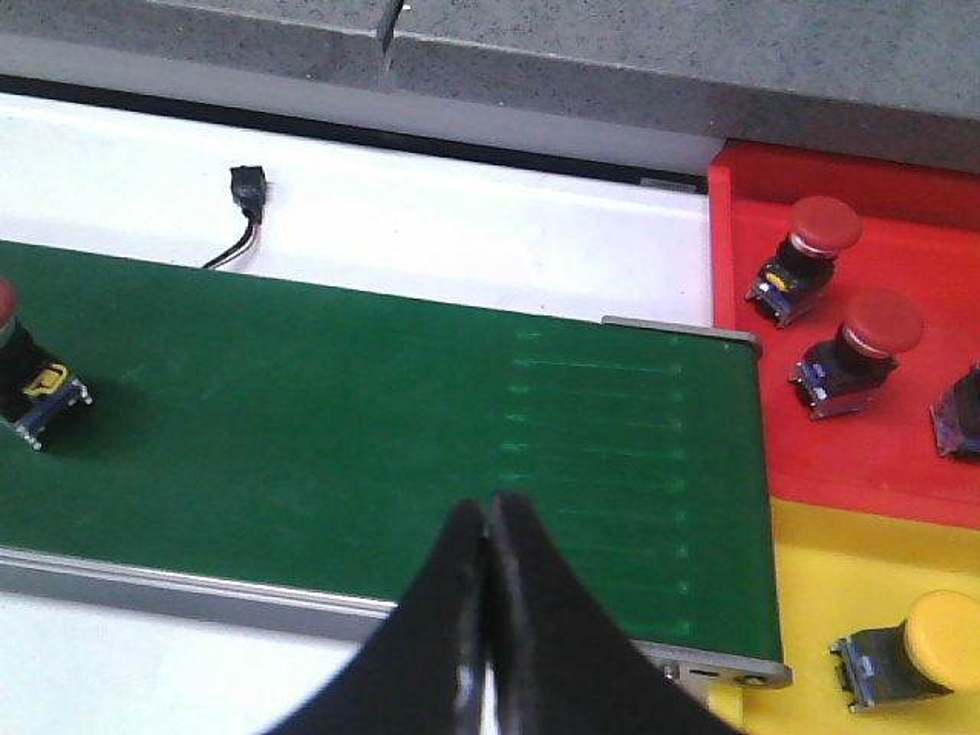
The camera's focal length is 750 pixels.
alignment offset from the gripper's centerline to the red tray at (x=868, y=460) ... Right: 20.2 cm, down: 12.8 cm
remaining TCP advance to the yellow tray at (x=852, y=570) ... 21.7 cm
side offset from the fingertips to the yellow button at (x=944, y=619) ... Right: 17.1 cm
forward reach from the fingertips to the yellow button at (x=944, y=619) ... 13.9 cm
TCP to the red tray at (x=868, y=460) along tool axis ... 26.6 cm
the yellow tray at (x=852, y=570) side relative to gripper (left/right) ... Right
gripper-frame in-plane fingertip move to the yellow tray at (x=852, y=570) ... Right: 17.6 cm, down: 16.3 cm
